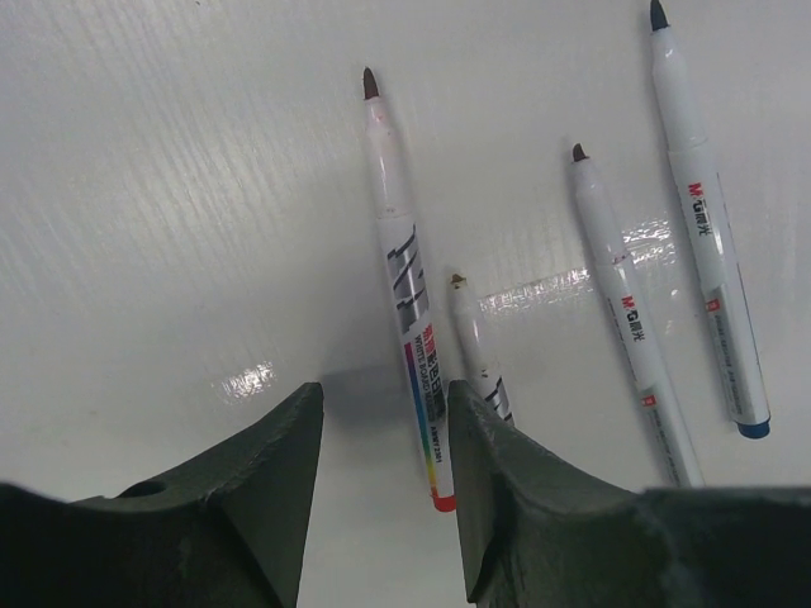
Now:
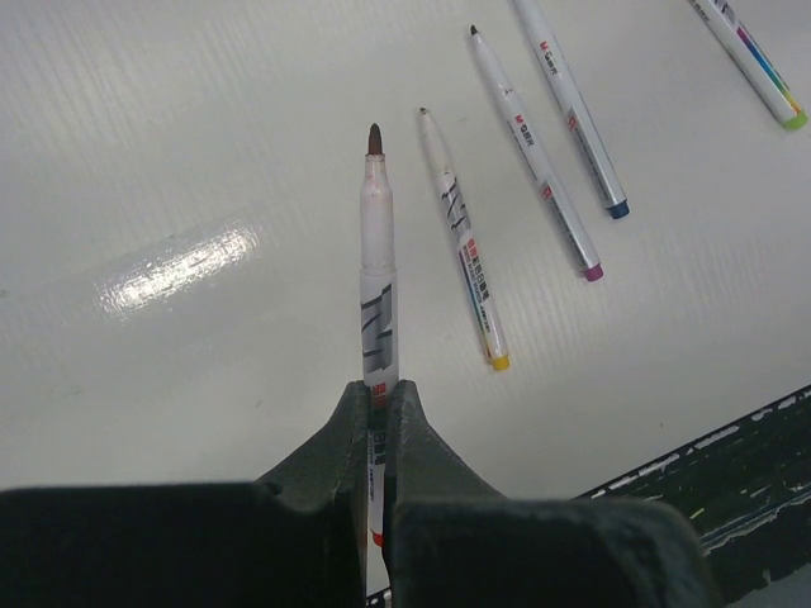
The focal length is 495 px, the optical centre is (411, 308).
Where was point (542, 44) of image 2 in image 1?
[694, 188]
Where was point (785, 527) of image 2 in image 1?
out of view
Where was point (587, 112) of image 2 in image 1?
[743, 298]
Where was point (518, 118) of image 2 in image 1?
[627, 301]
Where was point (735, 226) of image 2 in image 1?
out of view
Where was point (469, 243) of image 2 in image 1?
hidden
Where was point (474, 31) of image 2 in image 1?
[580, 155]
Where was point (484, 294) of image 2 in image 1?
hidden
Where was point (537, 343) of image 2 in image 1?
hidden
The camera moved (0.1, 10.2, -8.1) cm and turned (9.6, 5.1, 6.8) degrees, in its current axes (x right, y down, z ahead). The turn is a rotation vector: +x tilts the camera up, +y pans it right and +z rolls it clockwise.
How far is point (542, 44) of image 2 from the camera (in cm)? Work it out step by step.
In image 1: (694, 188)
Lens distortion: small
With the camera's turn undone = (694, 188) rotated by (-9.6, -5.1, -6.8) degrees = (621, 249)
Shift in y = 249 − 44 = 205 px
Pixels from centre = 249 − 308 = -59 px
Depth = (focal length × move down − pixels from centre × move ahead) / shift = (495 × 10.2 − (-59) × (-8.1)) / 205 = (5049 − 477.9) / 205 = 4571.1 / 205 = 22.3 cm
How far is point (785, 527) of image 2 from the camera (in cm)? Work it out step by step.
In image 1: out of view, so can't triangulate
Depth by eye ≈ 29.8 cm
